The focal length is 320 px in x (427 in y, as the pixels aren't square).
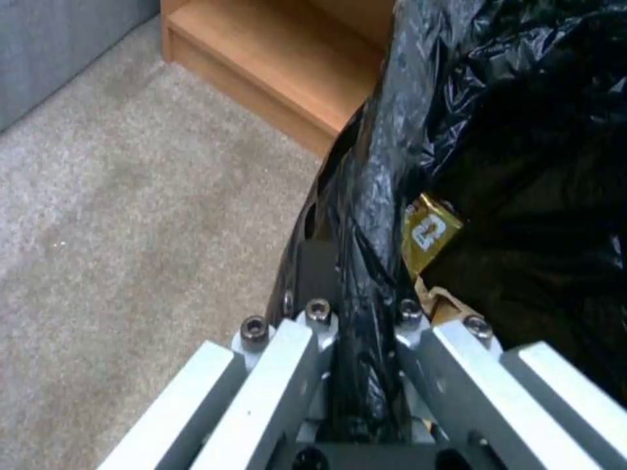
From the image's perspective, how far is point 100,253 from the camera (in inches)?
16.06

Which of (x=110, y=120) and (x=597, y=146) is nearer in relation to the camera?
(x=597, y=146)

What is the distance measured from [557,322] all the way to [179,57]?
645mm

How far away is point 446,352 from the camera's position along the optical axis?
8.0cm

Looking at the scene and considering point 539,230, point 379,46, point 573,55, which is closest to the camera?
point 573,55

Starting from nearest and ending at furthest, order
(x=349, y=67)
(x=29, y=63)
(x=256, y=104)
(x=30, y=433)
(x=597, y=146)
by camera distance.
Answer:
(x=597, y=146) → (x=30, y=433) → (x=29, y=63) → (x=256, y=104) → (x=349, y=67)

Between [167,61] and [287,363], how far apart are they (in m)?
0.651

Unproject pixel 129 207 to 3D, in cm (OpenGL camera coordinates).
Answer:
(-25.7, 2.8, -44.9)

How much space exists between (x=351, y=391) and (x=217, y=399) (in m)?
0.040

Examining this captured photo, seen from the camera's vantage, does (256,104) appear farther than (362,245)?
Yes

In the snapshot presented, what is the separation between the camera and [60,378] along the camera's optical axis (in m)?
0.336

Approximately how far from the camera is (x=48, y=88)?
48.1cm

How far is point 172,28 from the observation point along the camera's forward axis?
0.571 metres

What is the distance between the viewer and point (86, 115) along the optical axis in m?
0.497

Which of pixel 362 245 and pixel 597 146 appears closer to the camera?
pixel 362 245

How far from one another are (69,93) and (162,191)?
208 mm

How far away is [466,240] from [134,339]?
365mm

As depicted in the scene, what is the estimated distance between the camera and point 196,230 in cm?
46.3

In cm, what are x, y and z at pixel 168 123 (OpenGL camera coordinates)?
(-24.4, 14.0, -53.9)

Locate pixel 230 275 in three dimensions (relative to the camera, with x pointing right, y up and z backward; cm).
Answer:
(-11.4, -4.4, -44.7)

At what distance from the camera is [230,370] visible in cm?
8.0

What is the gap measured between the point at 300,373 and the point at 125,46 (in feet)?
2.239

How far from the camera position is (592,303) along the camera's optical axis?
20.8 cm
